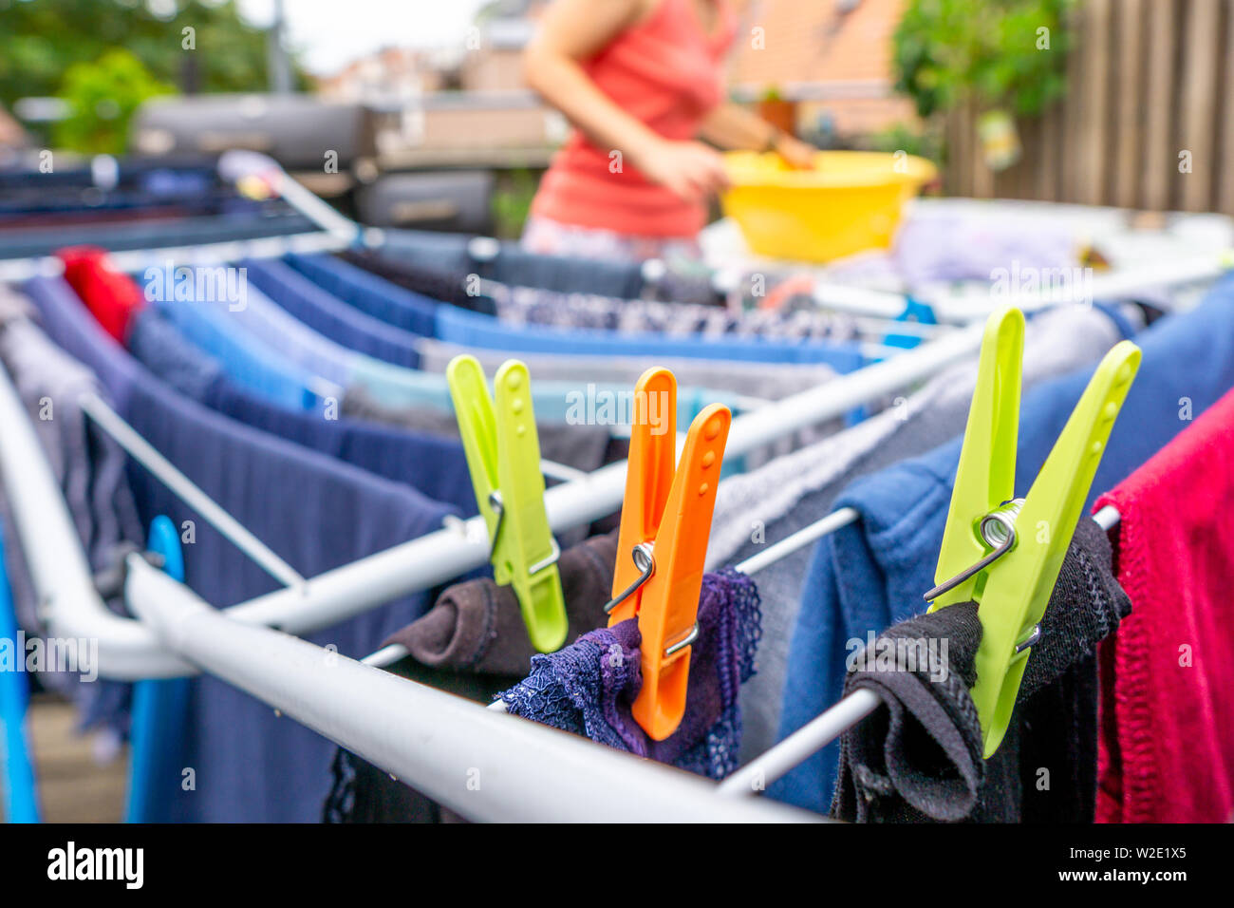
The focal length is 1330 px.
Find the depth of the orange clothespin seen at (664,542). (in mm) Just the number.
252

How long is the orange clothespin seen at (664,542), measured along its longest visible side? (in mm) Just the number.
70

